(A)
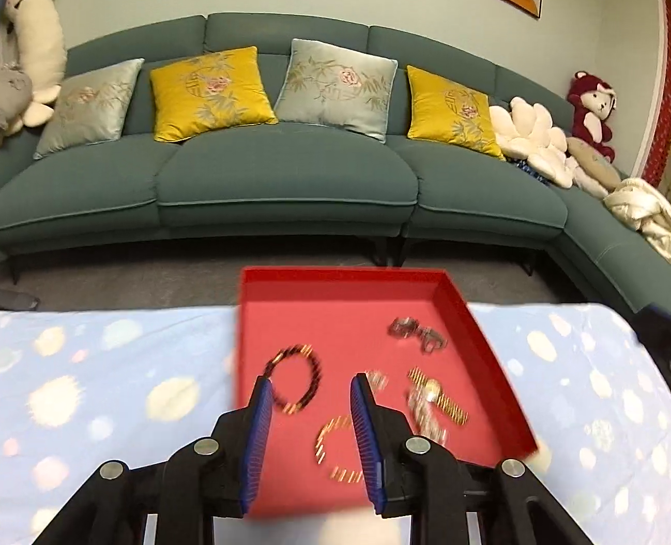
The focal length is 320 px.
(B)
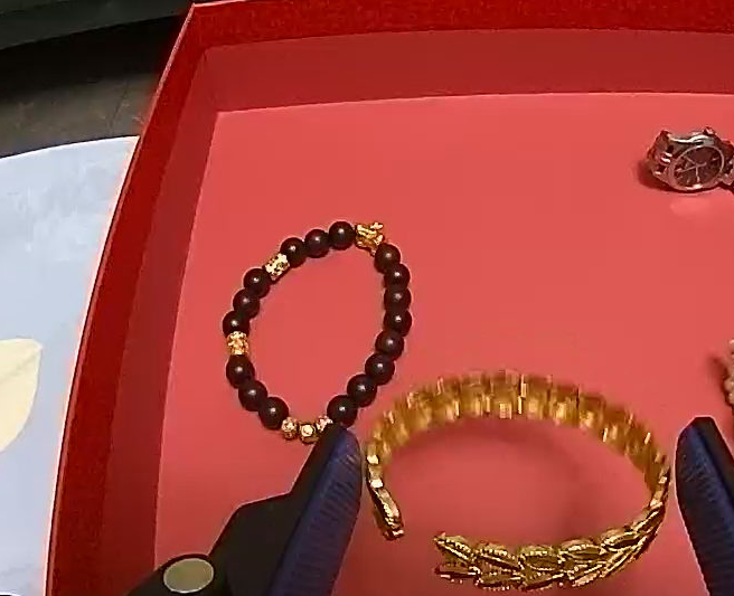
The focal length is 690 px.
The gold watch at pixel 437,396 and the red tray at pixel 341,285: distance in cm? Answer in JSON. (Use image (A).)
{"answer_cm": 16.0}
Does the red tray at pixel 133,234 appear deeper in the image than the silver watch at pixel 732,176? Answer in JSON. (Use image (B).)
{"answer": false}
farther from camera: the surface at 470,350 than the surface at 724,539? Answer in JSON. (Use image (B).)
{"answer": true}
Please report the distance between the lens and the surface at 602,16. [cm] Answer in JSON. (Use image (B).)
{"answer_cm": 22.9}
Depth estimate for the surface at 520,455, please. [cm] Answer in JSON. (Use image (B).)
{"answer_cm": 17.1}
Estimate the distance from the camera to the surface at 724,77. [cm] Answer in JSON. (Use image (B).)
{"answer_cm": 24.5}
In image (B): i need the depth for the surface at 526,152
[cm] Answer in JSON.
{"answer_cm": 23.8}
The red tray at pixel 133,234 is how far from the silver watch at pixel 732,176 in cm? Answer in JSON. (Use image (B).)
{"answer_cm": 19.4}
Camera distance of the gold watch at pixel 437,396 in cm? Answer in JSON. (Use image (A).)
{"answer_cm": 28.3}
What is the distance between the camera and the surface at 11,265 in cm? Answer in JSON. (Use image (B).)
{"answer_cm": 22.8}
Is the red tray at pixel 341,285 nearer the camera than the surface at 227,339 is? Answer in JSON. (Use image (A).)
{"answer": false}
